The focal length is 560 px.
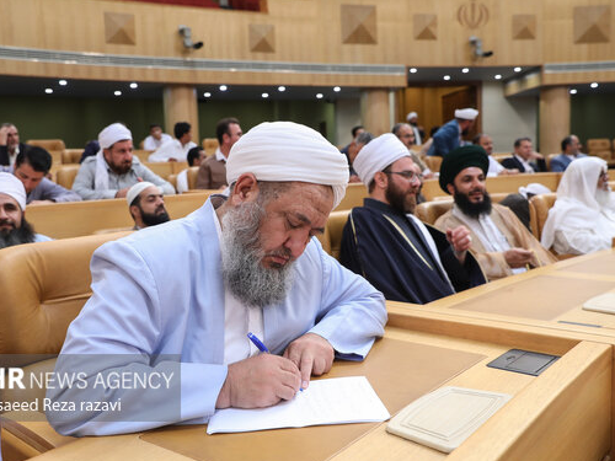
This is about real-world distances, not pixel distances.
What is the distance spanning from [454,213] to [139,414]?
2753 millimetres

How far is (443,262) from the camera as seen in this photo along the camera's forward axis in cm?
284

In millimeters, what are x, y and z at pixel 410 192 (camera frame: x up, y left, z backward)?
(197, -530, -2911)

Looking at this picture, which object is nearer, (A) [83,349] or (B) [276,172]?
(A) [83,349]

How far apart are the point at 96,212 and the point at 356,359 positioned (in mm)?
3310

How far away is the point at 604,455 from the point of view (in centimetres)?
131

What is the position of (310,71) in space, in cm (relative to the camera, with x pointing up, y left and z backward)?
(370, -7, -1312)

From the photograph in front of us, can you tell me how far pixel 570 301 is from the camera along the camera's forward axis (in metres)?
1.93

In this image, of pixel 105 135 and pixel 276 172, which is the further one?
pixel 105 135

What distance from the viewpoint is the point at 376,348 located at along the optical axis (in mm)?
1470

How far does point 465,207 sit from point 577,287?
52.3 inches

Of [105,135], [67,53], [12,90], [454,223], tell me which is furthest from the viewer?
[12,90]

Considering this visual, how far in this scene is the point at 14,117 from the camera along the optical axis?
565 inches

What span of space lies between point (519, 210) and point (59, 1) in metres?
9.94

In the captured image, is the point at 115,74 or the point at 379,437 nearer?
the point at 379,437

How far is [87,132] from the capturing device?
1562 centimetres

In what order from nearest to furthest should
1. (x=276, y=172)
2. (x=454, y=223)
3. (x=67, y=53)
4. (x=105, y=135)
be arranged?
(x=276, y=172) → (x=454, y=223) → (x=105, y=135) → (x=67, y=53)

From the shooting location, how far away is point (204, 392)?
3.54ft

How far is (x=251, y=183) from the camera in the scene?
1.31 meters

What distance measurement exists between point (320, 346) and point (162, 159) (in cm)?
813

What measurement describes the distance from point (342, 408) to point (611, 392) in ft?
2.17

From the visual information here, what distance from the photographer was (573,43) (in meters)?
14.3

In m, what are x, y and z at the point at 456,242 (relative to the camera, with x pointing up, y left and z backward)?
(-0.06, -0.69, -2.60)
